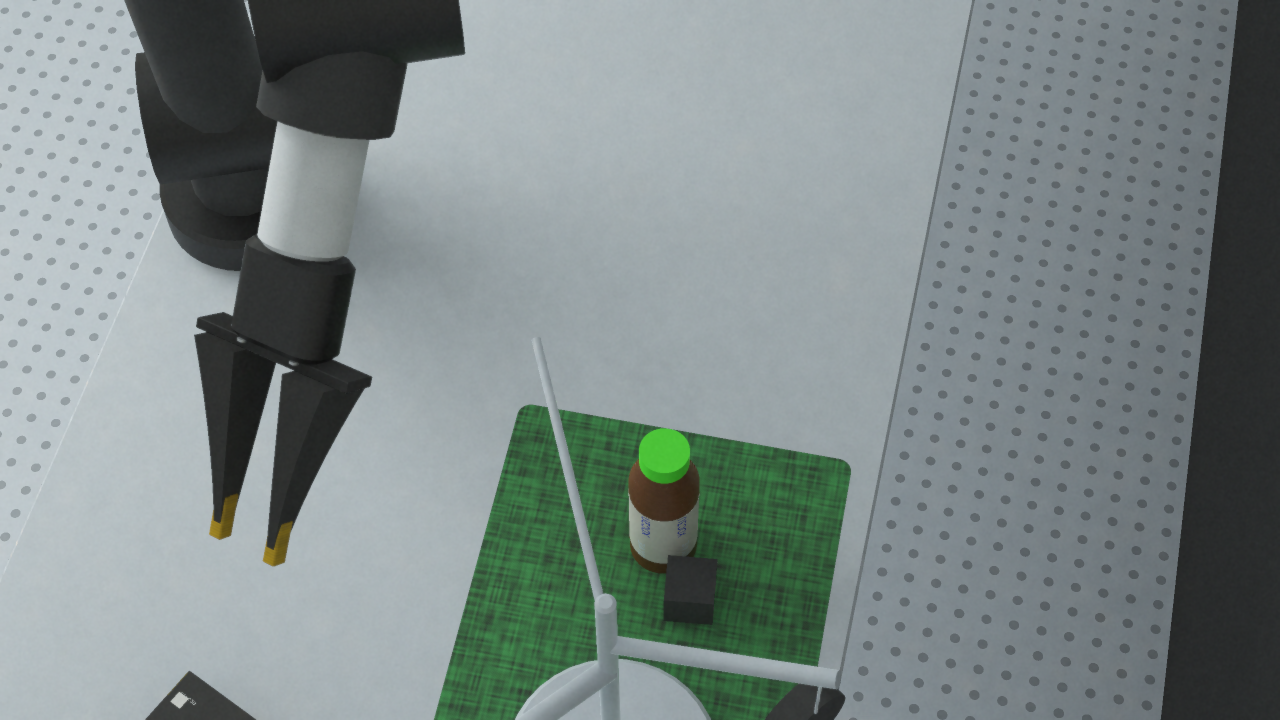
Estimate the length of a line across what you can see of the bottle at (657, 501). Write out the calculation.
True span ≈ 4.1 cm
Edges: (629, 501), (698, 501)
Span in the image = 698 − 629 = 69 px
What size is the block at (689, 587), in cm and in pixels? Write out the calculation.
True span ≈ 4.1 cm
Edges: (687, 622), (692, 557)
Span in the image = √((692 − 687)² + (622 − 557)²) = 65 px
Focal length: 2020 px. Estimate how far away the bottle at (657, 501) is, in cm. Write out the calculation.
Distance from the camera = focal length × true span / span in the image = 2020 × 4.1 / 69 = 120.0 cm
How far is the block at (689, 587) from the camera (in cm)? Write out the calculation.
Distance from the camera = focal length × true span / span in the image = 2020 × 4.1 / 65 = 127.4 cm
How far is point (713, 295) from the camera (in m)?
1.39
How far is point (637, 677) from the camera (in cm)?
122.9
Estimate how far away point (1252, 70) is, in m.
2.10
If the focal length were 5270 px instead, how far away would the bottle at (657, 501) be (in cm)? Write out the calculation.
Distance from the camera = focal length × true span / span in the image = 5270 × 4.1 / 69 = 313.1 cm
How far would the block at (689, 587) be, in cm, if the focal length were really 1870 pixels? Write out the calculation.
Distance from the camera = focal length × true span / span in the image = 1870 × 4.1 / 65 = 118.0 cm
